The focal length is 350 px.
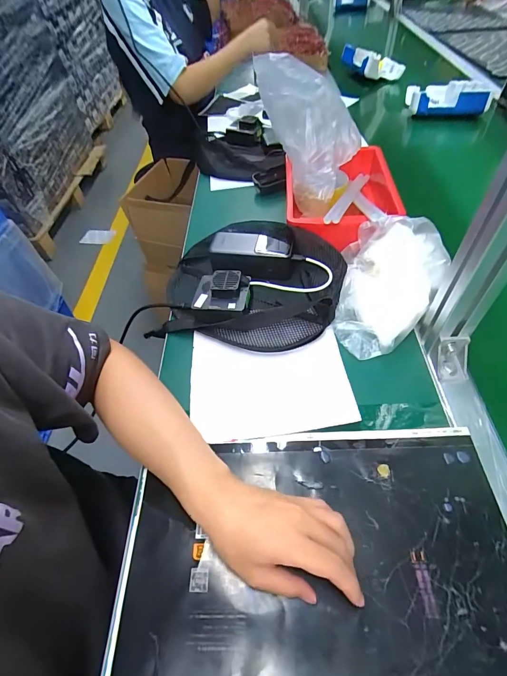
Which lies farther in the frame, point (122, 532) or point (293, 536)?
point (122, 532)

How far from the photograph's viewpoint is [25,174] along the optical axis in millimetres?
1802

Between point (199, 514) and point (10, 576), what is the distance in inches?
5.41

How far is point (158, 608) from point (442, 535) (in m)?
0.268

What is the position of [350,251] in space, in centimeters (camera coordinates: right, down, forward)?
(15.3, -13.6, 54.6)

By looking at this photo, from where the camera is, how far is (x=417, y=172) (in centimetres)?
104.9

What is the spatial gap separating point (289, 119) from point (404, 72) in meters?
0.687

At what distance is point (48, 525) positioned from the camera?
27.7 centimetres

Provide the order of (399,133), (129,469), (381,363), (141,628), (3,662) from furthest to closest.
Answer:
(399,133)
(129,469)
(381,363)
(141,628)
(3,662)

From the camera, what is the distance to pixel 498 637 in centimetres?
27.6

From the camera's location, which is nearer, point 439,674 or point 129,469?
point 439,674

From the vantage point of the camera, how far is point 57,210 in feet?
6.840

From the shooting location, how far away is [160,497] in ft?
1.190

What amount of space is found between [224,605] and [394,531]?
0.560ft

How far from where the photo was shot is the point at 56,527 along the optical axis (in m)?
0.284

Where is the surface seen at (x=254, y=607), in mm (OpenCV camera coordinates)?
(1, 237, 304)

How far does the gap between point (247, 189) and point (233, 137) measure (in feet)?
0.661

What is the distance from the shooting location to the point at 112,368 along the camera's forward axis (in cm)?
38.5

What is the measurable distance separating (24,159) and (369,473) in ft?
7.239

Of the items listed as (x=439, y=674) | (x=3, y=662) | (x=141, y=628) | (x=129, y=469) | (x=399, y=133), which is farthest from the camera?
(x=399, y=133)

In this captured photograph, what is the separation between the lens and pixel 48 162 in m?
1.966

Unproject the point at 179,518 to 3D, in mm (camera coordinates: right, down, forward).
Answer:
(-76, 184, 351)

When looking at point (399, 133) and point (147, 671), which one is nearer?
point (147, 671)
